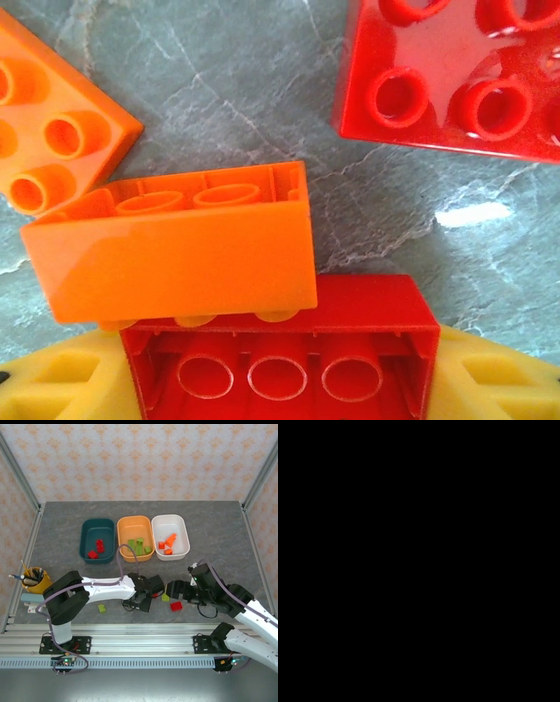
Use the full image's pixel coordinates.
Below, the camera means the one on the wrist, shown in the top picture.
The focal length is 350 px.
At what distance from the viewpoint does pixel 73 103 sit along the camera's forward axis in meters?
0.070

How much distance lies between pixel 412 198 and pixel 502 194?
2.1 centimetres

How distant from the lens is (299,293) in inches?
2.15

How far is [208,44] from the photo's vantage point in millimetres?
74

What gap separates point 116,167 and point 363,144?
0.195 ft

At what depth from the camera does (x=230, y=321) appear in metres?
0.066

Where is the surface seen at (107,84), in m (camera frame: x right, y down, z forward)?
(-0.038, -0.029, 0.078)

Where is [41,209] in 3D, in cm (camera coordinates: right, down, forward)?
(-5.0, 0.0, 7.3)

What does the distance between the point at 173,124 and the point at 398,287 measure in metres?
0.064

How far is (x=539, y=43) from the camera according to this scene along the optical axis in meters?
0.053

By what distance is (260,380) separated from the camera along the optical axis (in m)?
0.069

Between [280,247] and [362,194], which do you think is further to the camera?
[362,194]

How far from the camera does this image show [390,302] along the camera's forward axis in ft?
0.237

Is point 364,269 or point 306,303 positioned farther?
point 364,269

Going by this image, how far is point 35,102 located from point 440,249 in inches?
3.85

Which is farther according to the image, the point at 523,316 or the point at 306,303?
the point at 523,316

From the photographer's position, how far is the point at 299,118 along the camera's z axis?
7.8 centimetres
